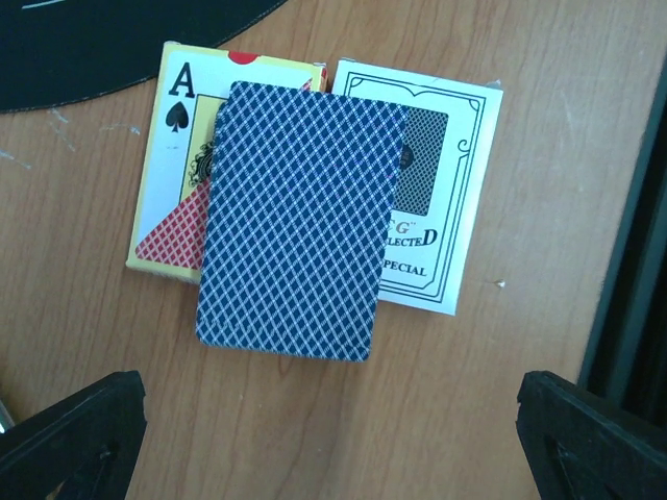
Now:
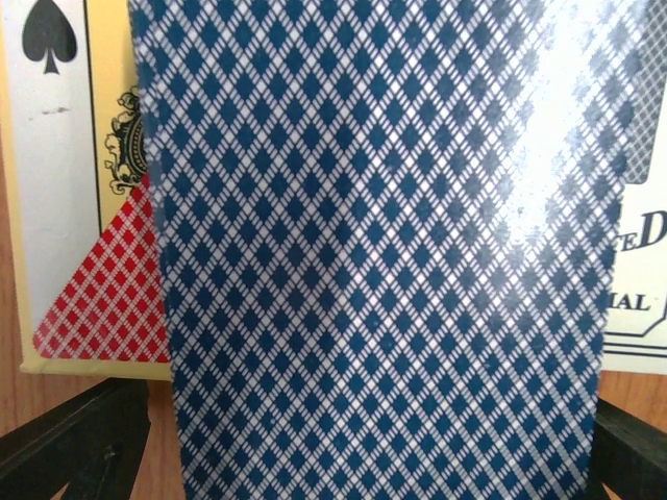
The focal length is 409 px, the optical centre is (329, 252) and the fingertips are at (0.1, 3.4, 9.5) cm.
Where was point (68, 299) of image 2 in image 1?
[157, 231]
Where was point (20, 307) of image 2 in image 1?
[133, 232]
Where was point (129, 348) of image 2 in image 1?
[180, 260]
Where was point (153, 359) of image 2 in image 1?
[190, 267]
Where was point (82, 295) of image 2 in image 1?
[164, 231]
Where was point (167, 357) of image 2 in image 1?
[196, 266]
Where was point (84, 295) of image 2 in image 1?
[165, 231]
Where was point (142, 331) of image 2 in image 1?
[187, 252]
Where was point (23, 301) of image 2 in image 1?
[136, 229]
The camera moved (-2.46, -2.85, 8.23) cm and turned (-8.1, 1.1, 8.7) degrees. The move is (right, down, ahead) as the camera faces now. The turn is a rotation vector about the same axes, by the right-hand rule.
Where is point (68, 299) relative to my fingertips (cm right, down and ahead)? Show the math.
In image 1: (157, 231)
Lens distortion: small
With the camera's turn undone = (157, 231) rotated by (8.1, -1.1, -8.7) degrees = (140, 200)
Disparity in y = 200 - 299 = -99 px
Pixels from centre = 200 - 252 = -52 px
Depth = (focal length × move down - pixels from centre × move ahead) / disparity = (409 × (-2.85) - (-52) × 8.23) / (-99) = (-1165.65 - (-427.96)) / (-99) = -737.69 / (-99) = 7.5 cm
Right of the camera = (x - centre x) × depth / focal length = (68 - 329) × 7.5 / 409 = -4.8 cm
Down from the camera = (y - centre y) × depth / focal length = (299 - 252) × 7.5 / 409 = 0.9 cm
From the fingertips = (right, down, depth) - fingertips = (-4.8, 0.9, 7.5) - (0.1, 3.4, 9.5) = (-4.9, -2.5, -2.0) cm
Between the fingers? no
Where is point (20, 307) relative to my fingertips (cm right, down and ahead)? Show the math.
In image 1: (133, 232)
Lens distortion: small
With the camera's turn undone = (133, 232) rotated by (8.1, -1.1, -8.7) degrees = (116, 204)
Disparity in y = 204 - 307 = -103 px
Pixels from centre = 204 - 252 = -48 px
Depth = (focal length × move down - pixels from centre × move ahead) / disparity = (409 × (-2.85) - (-48) × 8.23) / (-103) = (-1165.65 - (-395.04)) / (-103) = -770.61 / (-103) = 7.5 cm
Right of the camera = (x - centre x) × depth / focal length = (20 - 329) × 7.5 / 409 = -5.7 cm
Down from the camera = (y - centre y) × depth / focal length = (307 - 252) × 7.5 / 409 = 1.0 cm
From the fingertips = (right, down, depth) - fingertips = (-5.7, 1.0, 7.5) - (0.1, 3.4, 9.5) = (-5.8, -2.4, -2.0) cm
Between the fingers? no
